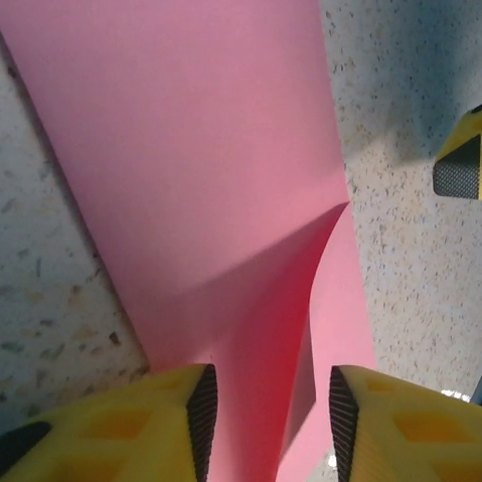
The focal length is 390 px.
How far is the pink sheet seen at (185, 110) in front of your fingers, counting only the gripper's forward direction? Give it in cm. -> 3cm
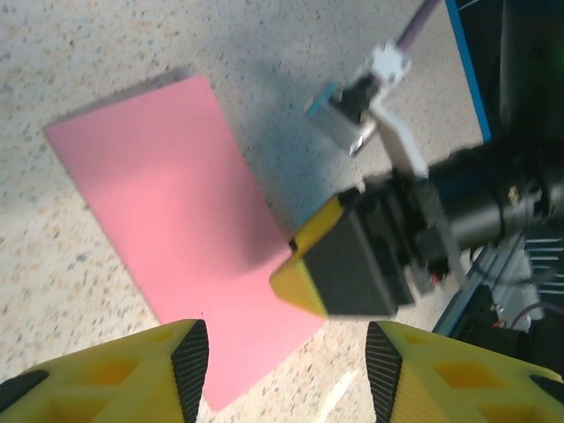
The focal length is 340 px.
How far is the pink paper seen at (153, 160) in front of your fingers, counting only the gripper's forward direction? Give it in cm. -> 13cm
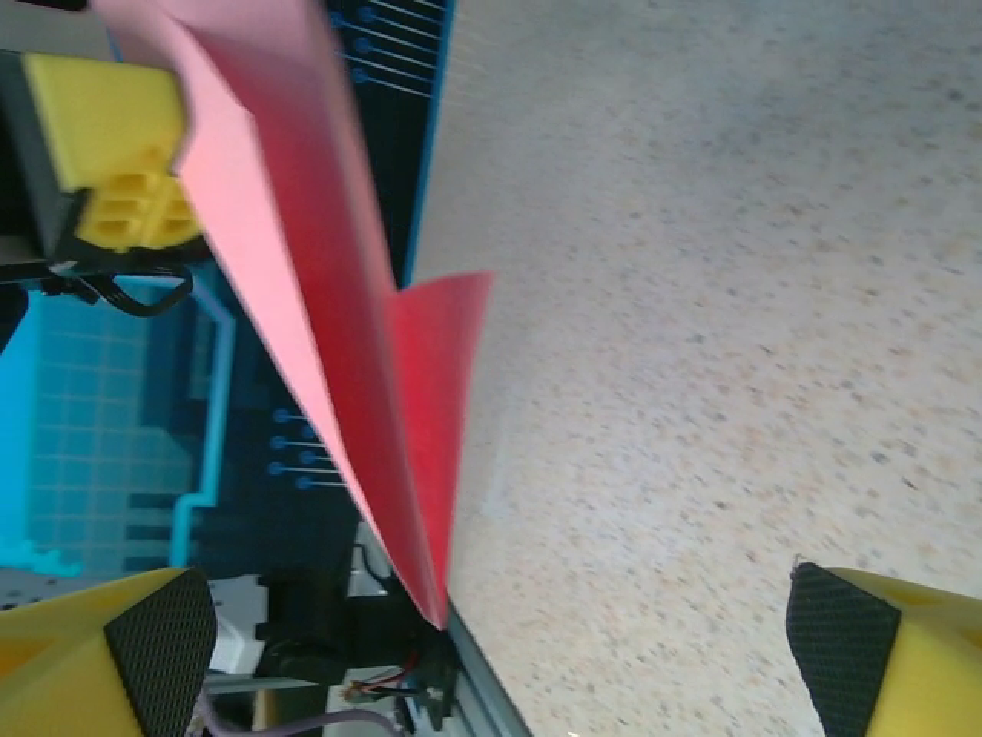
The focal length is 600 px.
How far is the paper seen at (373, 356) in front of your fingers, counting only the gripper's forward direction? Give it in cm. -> 5cm
